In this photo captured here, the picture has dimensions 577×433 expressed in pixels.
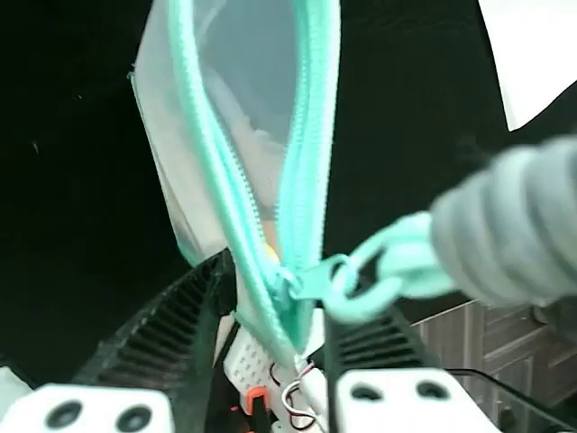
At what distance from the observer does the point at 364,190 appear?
36.2 cm

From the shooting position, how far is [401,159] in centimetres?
37.4

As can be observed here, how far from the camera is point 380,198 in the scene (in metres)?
0.362

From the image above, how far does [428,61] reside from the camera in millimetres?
406

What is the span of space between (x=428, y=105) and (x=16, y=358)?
40.7 cm

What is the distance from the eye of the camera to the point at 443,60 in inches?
16.00

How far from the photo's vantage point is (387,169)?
0.370 metres

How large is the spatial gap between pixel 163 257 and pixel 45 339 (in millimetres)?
103

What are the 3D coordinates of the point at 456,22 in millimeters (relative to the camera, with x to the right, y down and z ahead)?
(170, -195, 414)

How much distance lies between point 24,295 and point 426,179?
1.140ft

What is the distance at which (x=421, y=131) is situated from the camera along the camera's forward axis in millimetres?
384

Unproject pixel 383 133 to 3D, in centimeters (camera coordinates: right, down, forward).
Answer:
(8.9, -7.5, 38.0)

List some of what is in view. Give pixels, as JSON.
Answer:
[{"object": "pouch", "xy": [217, 135]}, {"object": "grey sleeve", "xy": [514, 230]}, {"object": "white sheet", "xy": [532, 54]}]

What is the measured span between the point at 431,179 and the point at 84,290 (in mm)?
309

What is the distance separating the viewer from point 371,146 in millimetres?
375
